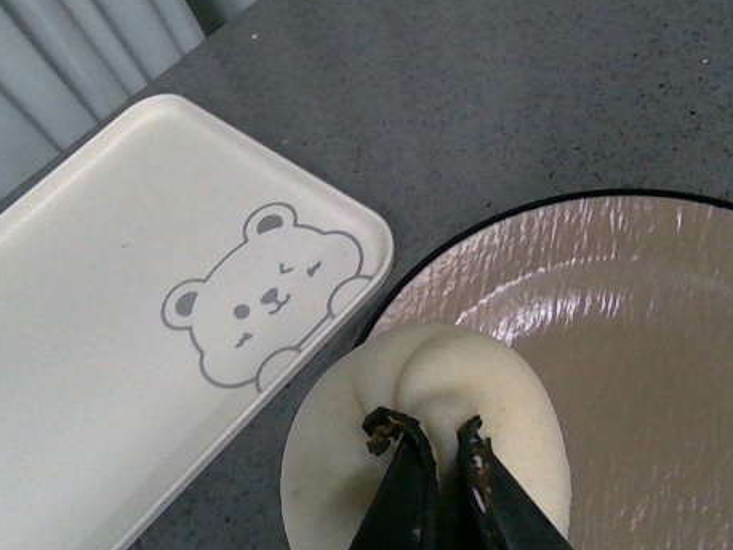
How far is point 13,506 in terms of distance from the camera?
0.328 m

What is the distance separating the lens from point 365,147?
0.418m

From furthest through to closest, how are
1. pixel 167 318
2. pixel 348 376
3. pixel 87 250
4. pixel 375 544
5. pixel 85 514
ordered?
pixel 87 250 > pixel 167 318 > pixel 85 514 > pixel 348 376 > pixel 375 544

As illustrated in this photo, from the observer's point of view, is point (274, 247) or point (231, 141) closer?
point (274, 247)

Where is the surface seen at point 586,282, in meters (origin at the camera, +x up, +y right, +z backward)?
(-0.003, 0.096, -0.279)

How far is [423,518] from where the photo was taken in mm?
76

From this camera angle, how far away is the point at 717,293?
25.8cm

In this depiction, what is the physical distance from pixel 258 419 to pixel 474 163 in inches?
7.62

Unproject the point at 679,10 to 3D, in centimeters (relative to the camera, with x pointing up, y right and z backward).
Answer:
(16.7, 19.8, -41.1)

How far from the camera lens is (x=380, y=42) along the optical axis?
47.9 cm

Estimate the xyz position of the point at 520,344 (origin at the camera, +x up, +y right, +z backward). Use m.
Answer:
(-0.031, 0.068, -0.277)

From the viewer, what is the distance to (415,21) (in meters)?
0.482

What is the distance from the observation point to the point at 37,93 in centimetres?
47.2

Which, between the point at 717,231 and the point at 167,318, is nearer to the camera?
the point at 717,231

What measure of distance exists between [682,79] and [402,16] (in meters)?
0.209

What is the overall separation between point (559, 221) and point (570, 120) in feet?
0.411

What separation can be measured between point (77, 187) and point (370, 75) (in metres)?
0.230

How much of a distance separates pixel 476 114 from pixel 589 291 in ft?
0.560

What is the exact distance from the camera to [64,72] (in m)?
0.483

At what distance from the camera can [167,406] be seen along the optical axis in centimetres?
34.0

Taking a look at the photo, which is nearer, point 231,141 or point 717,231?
point 717,231

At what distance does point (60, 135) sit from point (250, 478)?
1.110 ft

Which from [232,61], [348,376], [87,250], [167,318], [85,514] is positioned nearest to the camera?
[348,376]
